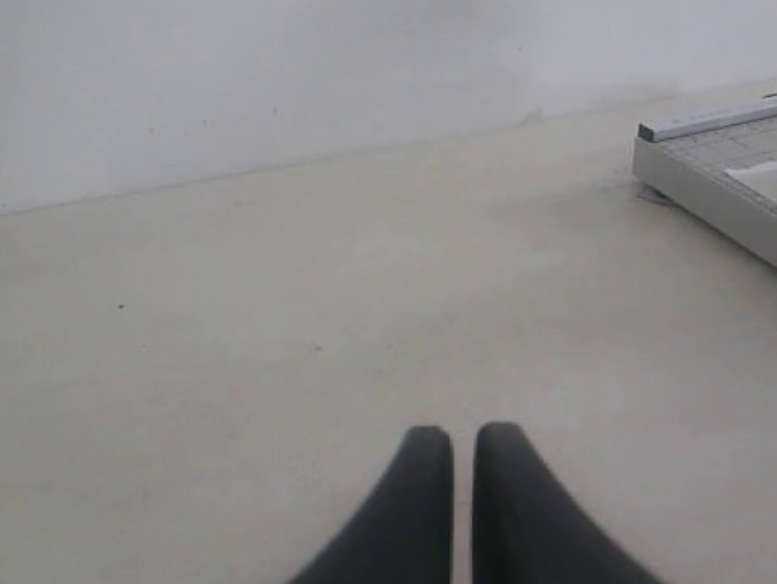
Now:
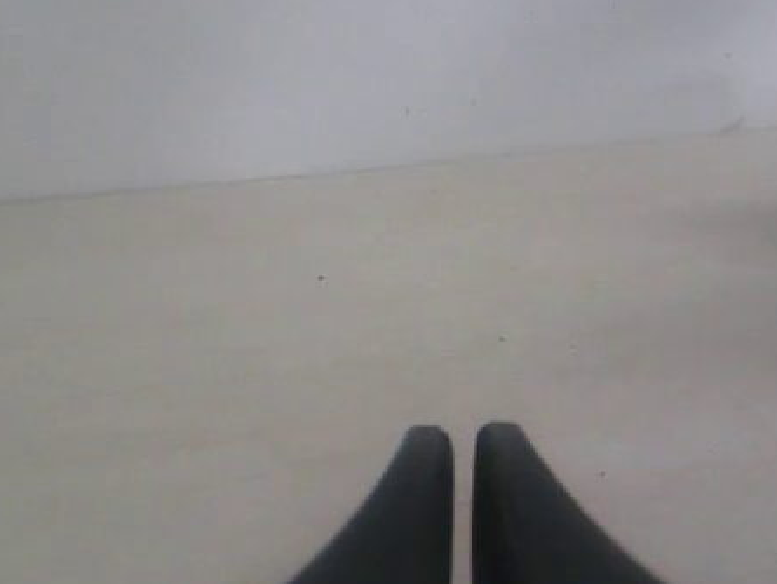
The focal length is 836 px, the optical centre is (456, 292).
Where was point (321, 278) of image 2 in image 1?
[122, 305]
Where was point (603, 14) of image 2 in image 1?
[395, 14]
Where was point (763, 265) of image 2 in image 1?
[567, 248]
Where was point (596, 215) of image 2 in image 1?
[408, 213]
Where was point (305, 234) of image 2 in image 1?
[102, 260]
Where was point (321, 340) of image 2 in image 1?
[125, 372]
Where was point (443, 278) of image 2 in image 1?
[256, 291]
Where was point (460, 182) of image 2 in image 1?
[269, 191]
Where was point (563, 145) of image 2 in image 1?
[372, 146]
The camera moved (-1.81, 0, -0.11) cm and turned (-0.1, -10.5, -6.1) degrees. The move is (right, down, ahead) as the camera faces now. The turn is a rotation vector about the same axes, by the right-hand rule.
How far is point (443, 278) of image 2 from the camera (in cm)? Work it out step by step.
Match in image 1: (256, 291)
Lens distortion: small
With the camera's turn undone = (256, 291) rotated by (0.1, 10.5, 6.1) degrees = (414, 277)
Disparity in x = 414 - 443 = -29 px
Pixels from centre = 414 - 456 = -42 px
Depth = (focal length * move right - pixels from centre * move ahead) / disparity = (836 * (-1.81) - (-42) * (-0.11)) / (-29) = (-1513.16 - 4.62) / (-29) = -1517.78 / (-29) = 52.3 cm
